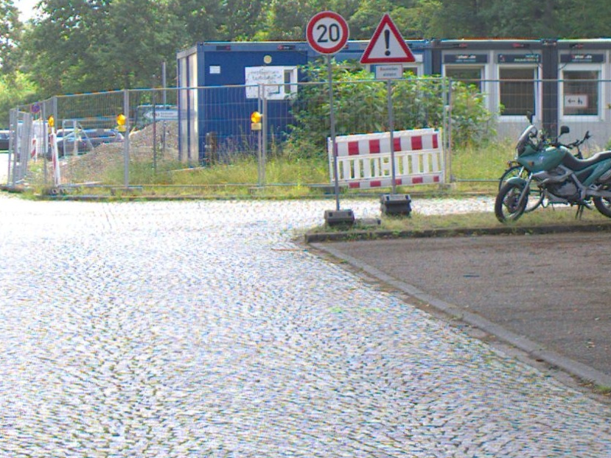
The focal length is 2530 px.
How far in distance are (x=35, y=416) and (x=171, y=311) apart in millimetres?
7883

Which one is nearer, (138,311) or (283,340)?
(283,340)

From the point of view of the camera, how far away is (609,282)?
80.4 ft

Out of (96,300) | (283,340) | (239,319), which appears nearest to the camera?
(283,340)

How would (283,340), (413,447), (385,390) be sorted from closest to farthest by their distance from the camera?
(413,447)
(385,390)
(283,340)

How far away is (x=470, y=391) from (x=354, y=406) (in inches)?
48.1

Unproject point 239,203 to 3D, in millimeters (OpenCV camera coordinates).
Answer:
(-1170, -441, 44780)

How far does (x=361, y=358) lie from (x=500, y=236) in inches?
666

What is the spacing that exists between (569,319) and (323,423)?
7.21 m

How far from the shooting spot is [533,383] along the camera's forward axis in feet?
51.8

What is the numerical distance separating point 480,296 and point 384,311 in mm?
1911

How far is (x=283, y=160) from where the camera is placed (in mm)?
45900

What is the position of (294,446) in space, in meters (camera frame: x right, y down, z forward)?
(-0.05, 1.06, 12.39)

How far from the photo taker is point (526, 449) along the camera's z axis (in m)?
12.6

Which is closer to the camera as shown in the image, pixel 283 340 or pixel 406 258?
pixel 283 340

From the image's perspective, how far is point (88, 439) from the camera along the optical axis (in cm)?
1224

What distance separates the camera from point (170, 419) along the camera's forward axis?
524 inches

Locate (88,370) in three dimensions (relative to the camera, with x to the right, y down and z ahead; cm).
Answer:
(-135, 87, 1574)

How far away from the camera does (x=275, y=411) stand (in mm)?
13790

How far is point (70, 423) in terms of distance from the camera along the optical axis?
12881 millimetres

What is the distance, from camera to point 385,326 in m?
20.2

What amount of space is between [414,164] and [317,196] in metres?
1.81

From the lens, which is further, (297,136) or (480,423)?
(297,136)
